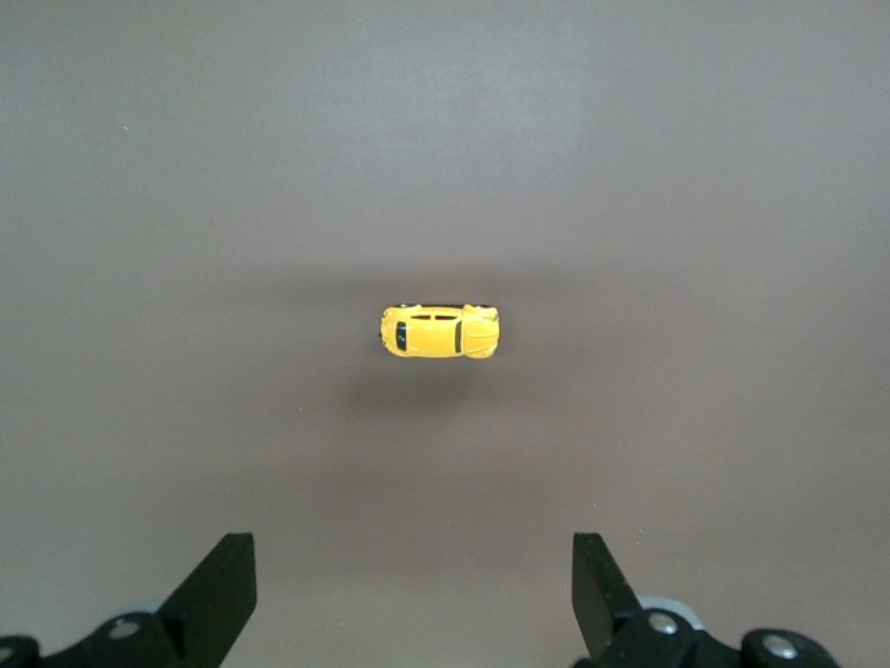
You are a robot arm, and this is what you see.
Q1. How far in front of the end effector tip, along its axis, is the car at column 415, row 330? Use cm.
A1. 30.5cm along the approach axis.

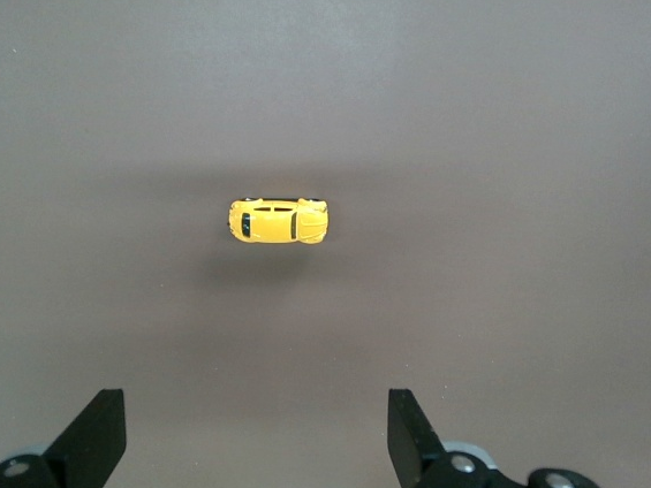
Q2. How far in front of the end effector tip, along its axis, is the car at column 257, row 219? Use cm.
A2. 30.0cm along the approach axis.

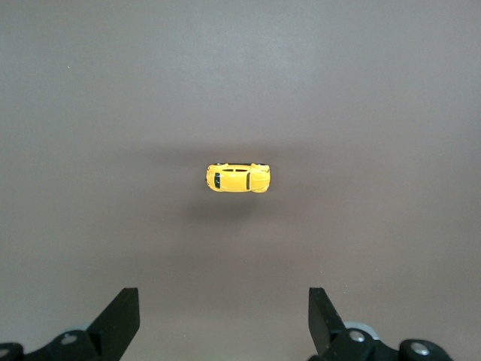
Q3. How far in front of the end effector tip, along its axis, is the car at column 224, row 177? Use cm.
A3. 30.5cm along the approach axis.

